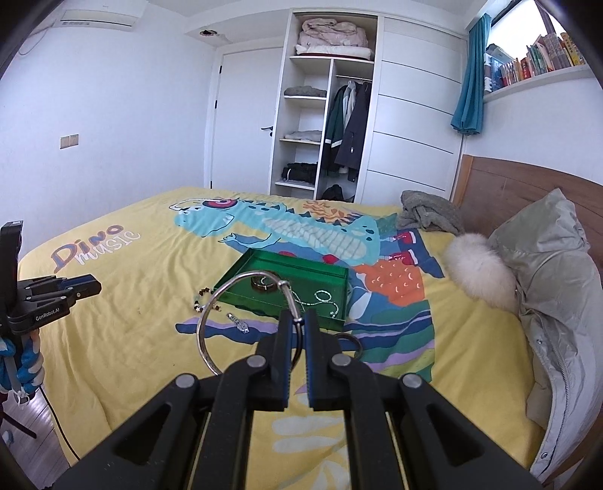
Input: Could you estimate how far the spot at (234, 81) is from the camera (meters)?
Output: ~2.028 meters.
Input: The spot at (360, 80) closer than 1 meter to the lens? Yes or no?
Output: No.
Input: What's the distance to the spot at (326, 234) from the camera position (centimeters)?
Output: ~90.2 centimeters.
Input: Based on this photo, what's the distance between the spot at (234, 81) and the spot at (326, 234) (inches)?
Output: ~92.7 inches.
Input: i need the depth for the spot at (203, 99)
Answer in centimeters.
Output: ~212.4 centimeters.
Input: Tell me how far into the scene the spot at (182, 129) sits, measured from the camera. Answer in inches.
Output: ~79.7 inches.
